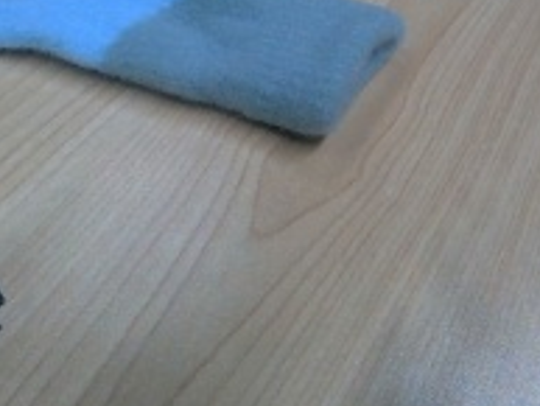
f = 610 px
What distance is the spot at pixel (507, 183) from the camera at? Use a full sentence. From the lens, the spot at pixel (507, 183) is about 164 millimetres away.
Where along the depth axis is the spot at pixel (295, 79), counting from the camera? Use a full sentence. From the lens, the spot at pixel (295, 79) is about 155 millimetres away.
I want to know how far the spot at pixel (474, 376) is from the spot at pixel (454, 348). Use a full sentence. The real-world distance between the spot at pixel (474, 376) and the spot at pixel (454, 348) is approximately 7 millimetres.
